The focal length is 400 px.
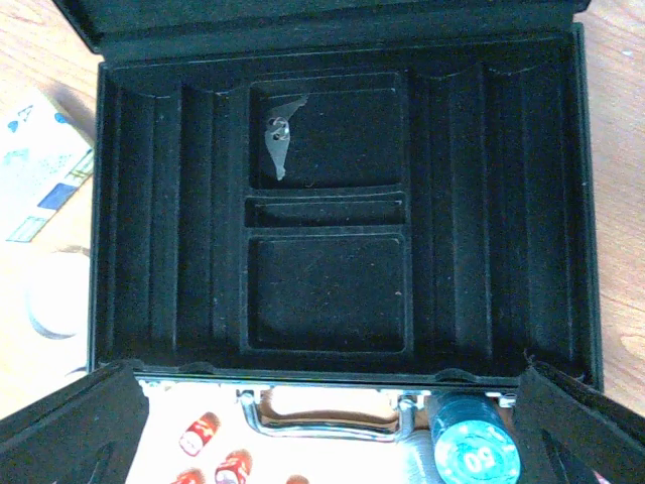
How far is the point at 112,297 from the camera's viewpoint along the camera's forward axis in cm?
25.7

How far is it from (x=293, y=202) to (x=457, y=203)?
10.0 cm

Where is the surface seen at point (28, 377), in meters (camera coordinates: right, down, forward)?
(-0.213, 0.099, 0.283)

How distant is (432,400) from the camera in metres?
0.23

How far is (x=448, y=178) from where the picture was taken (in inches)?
9.36

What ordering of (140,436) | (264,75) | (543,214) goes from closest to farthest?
(140,436)
(543,214)
(264,75)

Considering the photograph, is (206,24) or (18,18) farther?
(18,18)

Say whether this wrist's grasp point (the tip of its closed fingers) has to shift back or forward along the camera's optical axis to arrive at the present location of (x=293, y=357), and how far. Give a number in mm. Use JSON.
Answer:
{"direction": "forward", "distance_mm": 138}

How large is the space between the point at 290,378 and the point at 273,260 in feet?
0.25

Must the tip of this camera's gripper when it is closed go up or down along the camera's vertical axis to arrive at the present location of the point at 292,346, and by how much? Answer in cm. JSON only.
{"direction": "down", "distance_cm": 3.0}

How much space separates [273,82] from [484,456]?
0.24 metres

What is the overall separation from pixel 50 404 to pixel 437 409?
0.656ft

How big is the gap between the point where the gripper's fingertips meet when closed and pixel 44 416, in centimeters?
5.6

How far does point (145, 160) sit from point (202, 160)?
0.04m

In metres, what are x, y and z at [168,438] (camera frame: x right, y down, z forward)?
(-0.105, 0.134, 0.267)

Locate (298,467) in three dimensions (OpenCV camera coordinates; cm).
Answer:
(-1.6, 14.7, 25.5)

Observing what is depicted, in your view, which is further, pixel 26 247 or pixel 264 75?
pixel 26 247

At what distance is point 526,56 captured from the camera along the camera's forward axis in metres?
0.23

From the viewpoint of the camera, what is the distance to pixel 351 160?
0.841 feet

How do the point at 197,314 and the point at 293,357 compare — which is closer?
the point at 293,357

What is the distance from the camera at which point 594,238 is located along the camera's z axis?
211 millimetres

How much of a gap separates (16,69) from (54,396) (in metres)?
0.34

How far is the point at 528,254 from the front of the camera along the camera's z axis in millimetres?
230

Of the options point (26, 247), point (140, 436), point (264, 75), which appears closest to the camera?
point (140, 436)

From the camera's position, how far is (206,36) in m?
0.24

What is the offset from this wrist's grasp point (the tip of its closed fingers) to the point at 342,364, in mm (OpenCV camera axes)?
(10, 37, 133)

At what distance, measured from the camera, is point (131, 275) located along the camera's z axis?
0.862ft
